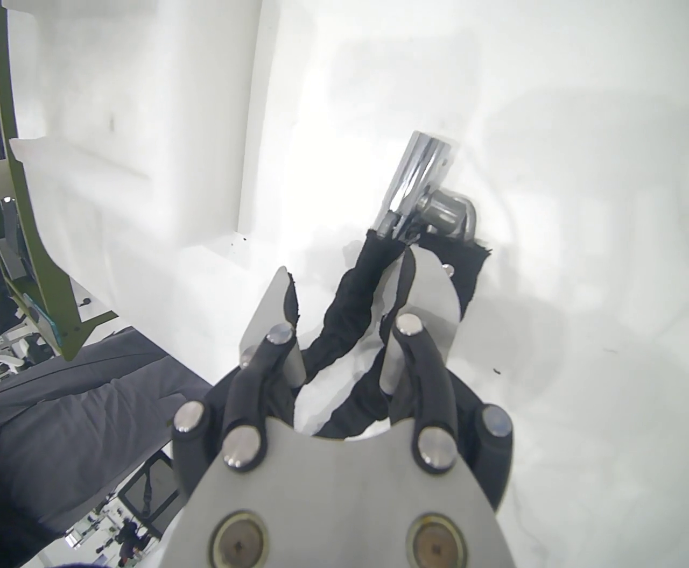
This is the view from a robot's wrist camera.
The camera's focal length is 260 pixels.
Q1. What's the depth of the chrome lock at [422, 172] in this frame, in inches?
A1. 4.6 in

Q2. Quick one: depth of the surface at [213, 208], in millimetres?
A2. 161 mm

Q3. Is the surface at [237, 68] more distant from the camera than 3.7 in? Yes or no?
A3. yes

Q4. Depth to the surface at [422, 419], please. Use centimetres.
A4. 6.0 cm

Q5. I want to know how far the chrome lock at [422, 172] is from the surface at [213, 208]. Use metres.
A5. 0.126 m

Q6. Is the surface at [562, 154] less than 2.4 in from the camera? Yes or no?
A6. no

